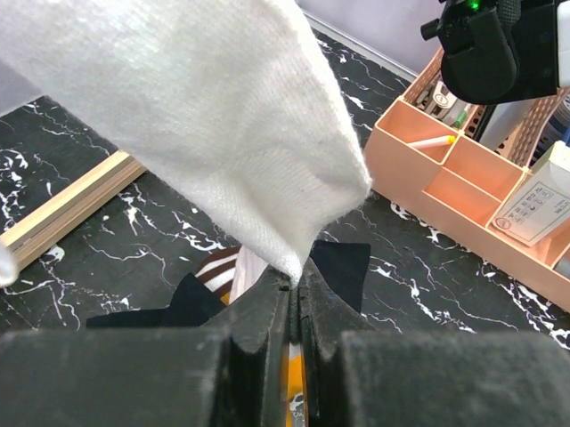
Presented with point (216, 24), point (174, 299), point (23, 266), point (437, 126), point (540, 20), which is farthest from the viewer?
point (437, 126)

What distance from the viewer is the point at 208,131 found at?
90 mm

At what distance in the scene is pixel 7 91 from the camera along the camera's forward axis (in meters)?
0.46

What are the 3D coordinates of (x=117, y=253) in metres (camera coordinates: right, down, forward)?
(-0.167, 0.041, 0.390)

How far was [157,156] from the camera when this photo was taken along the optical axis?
0.09m

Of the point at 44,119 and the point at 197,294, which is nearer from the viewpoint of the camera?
the point at 197,294

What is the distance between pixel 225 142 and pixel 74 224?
0.36 metres

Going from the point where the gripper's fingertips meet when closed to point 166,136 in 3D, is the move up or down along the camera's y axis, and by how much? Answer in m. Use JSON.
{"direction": "up", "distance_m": 0.037}

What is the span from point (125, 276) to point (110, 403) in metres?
0.38

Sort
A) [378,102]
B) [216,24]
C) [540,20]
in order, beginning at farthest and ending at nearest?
[378,102] > [540,20] > [216,24]

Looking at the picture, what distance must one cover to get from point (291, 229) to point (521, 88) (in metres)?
0.21

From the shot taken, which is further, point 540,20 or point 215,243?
point 215,243

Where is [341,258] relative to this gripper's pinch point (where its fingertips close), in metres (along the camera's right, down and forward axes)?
(0.056, 0.028, 0.256)

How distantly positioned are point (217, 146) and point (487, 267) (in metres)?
0.44

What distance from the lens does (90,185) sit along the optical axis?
0.38 m

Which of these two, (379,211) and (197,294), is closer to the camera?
(197,294)

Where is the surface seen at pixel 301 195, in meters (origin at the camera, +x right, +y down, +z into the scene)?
(0.005, -0.005, 0.102)

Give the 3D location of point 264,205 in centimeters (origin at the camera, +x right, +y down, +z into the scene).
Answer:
(-0.5, -0.2, 10.6)

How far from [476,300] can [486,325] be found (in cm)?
2.8

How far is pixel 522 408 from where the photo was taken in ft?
0.09

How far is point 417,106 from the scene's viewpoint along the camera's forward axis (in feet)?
1.90

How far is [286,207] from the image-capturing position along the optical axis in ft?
0.35

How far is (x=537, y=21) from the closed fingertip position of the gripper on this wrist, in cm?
20.2

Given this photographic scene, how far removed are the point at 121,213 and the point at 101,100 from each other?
0.36 m

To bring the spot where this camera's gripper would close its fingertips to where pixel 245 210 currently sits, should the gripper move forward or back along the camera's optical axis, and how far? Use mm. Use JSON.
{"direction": "back", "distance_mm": 45}

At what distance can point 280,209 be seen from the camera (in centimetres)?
10.6

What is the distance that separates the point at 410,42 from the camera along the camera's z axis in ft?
2.15
